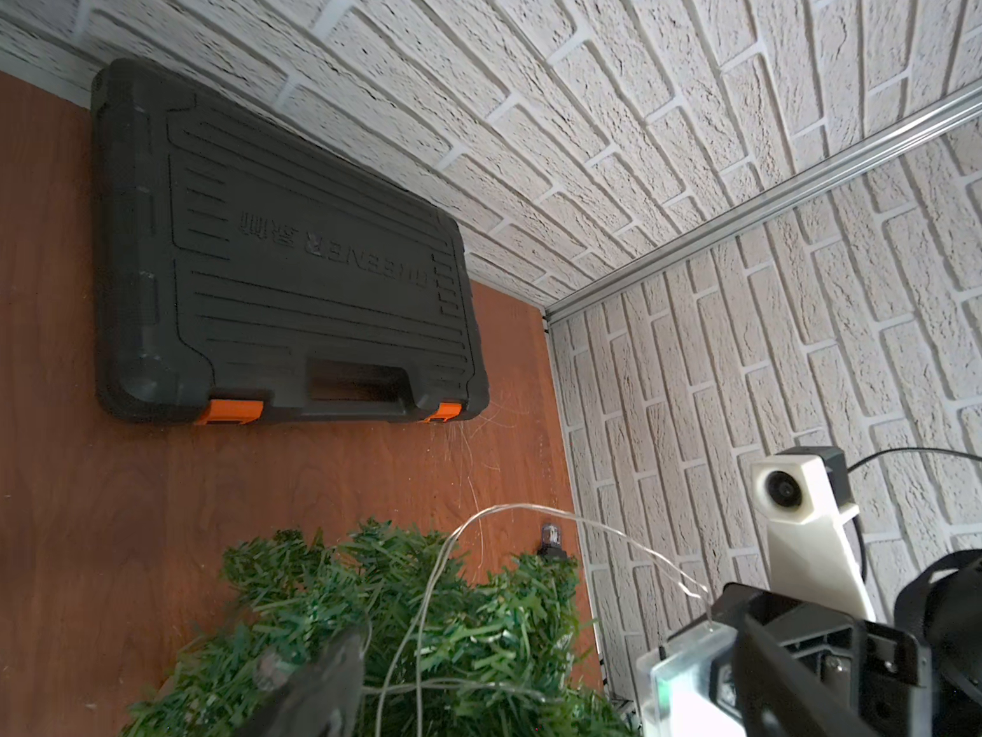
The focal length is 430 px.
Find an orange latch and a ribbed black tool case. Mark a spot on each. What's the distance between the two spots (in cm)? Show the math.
Orange latch: pixel (228, 412), depth ≈ 33.9 cm
Ribbed black tool case: pixel (283, 290), depth ≈ 38.5 cm
Gap in the image plane ≈ 10.1 cm
Depth gap = 38.5 - 33.9 = 4.6 cm
Straight-line distance = √(gap in the image plane² + depth gap²) = √(10.1² + 4.6²) = 11.1 cm
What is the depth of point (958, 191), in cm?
56.8
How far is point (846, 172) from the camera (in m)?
0.633
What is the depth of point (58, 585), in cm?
28.7
